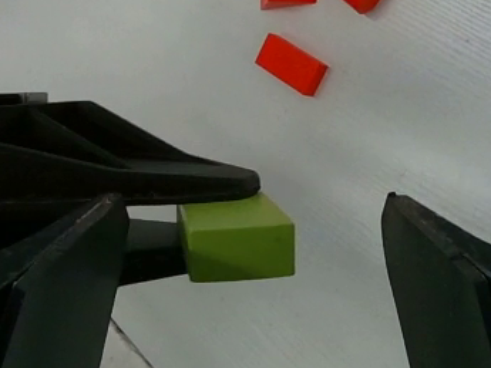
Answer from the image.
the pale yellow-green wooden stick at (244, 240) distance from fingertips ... 17 millimeters
